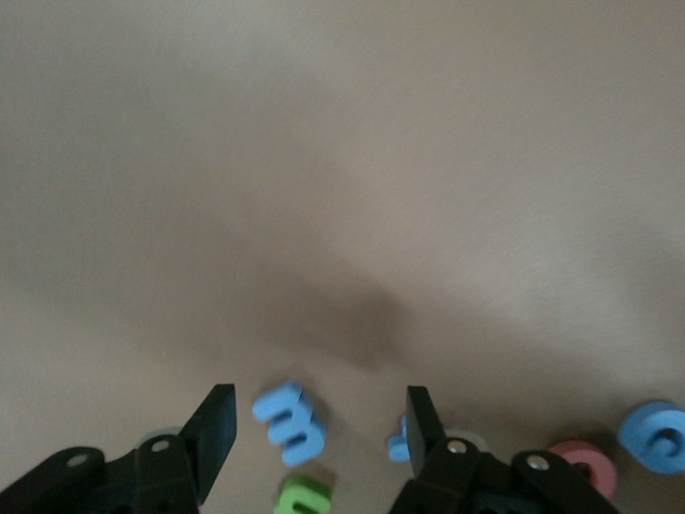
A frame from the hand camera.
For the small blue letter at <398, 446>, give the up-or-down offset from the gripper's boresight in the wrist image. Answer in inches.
down 1.0
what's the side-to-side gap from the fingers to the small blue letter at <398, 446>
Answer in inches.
right 1.4
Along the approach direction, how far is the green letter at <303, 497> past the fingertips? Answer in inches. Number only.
1.2
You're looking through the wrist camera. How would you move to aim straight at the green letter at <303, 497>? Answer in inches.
left 0.4, down 2.2
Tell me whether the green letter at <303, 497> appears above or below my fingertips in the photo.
below
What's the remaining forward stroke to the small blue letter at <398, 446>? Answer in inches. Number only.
1.0
